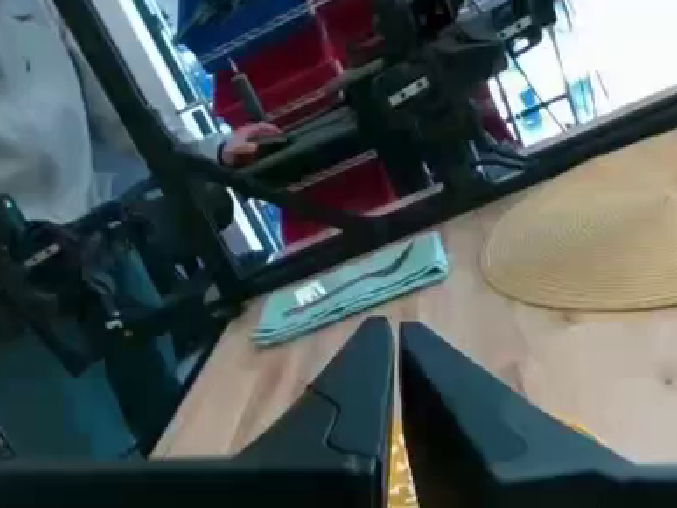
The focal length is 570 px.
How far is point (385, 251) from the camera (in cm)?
72.8
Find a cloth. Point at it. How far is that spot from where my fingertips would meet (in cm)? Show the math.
Where the fingertips would meet: at (399, 344), depth ≈ 10.9 cm
Cloth: at (422, 272), depth ≈ 61.5 cm
Forward = object depth - fingertip depth = 61.5 - 10.9 = 50.6 cm
Right of the fingertips ≈ 7.4 cm
Down from the fingertips ≈ 0.8 cm
Straight-line distance = √(forward² + right² + down²) = √(50.6² + 7.4² + 0.8²) = 51.1 cm
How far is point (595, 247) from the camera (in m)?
0.507
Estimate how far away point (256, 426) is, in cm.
49.4
